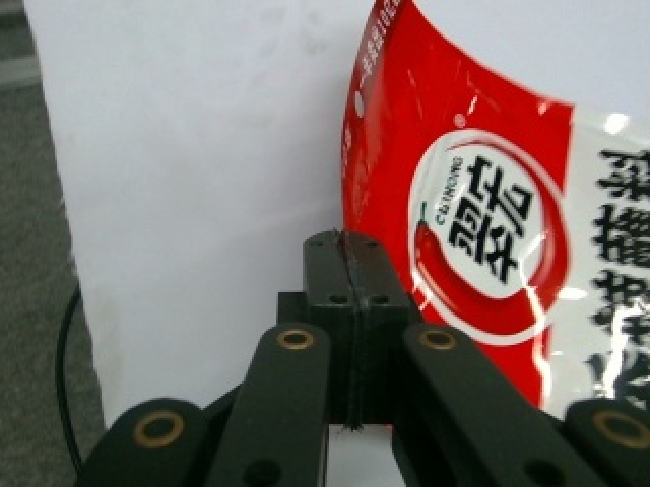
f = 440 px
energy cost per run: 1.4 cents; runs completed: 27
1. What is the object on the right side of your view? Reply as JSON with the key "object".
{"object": "food packet"}
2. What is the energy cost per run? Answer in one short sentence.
The energy cost per run is 1.4 cents.
3. If I'm looking through this camera, how far away is the spot at pixel [419, 216]?
The spot at pixel [419, 216] sits about 15.7 centimeters away.
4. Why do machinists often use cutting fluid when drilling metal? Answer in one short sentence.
Cutting fluid cools and lubricates the drill bit so that it cuts better and lasts longer.
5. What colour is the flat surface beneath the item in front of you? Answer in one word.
White
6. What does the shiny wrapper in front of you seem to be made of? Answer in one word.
Plastic
7. Need to know how much deeper the red packet at [512, 222] is than the spot at pixel [277, 368].
It's 9.5 centimeters deeper.
8. Need depth of the spot at pixel [35, 104] from the camera.
Estimated at 95.8 centimeters.
9. Distance between the spot at pixel [441, 315] and the red packet at [512, 222] please
Around 5.2 centimeters.
